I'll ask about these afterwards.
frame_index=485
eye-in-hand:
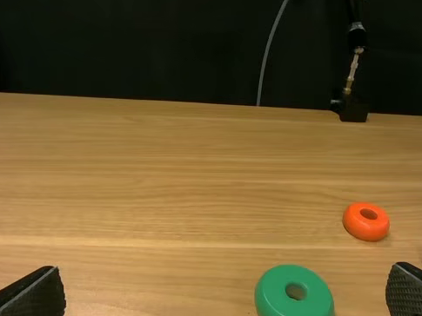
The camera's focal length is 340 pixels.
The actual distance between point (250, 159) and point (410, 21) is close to 47.4 centimeters.
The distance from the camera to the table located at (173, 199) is 36.4 centimeters.
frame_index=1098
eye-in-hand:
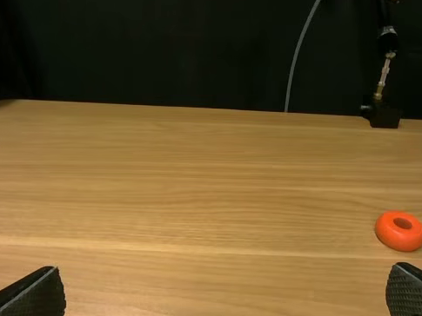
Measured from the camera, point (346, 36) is 64.1 centimeters away.
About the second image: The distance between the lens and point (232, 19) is 63.9 centimeters.
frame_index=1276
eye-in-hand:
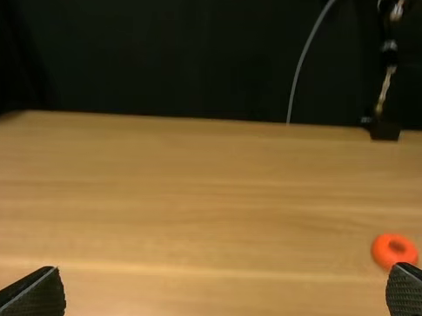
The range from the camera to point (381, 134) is 57.5 centimeters.
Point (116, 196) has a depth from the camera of 42.5 centimeters.
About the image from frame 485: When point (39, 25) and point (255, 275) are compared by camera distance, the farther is point (39, 25).
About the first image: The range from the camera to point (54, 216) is 32.9 centimeters.
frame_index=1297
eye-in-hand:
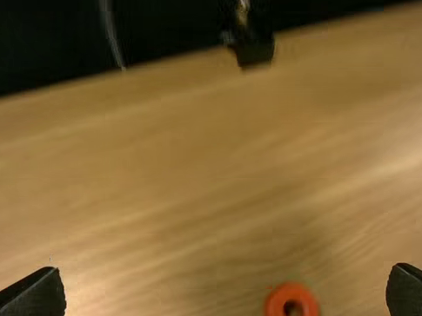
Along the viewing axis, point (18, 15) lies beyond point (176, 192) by 9.7 centimeters.
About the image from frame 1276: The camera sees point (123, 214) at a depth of 39.5 centimeters.
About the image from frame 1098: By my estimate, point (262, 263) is 29.6 centimeters from the camera.
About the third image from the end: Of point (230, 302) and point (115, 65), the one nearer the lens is point (230, 302).
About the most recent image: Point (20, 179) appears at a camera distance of 33.8 centimeters.
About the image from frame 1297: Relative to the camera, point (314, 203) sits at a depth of 33.3 centimeters.
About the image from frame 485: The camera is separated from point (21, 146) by 43.9 centimeters.
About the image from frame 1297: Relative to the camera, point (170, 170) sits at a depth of 34.8 centimeters.
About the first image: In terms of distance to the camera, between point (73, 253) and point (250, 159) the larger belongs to point (250, 159).
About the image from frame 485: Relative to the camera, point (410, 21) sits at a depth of 64.7 centimeters.
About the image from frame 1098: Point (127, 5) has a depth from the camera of 63.4 centimeters.
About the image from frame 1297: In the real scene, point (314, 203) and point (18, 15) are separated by 42.3 centimeters, point to point.
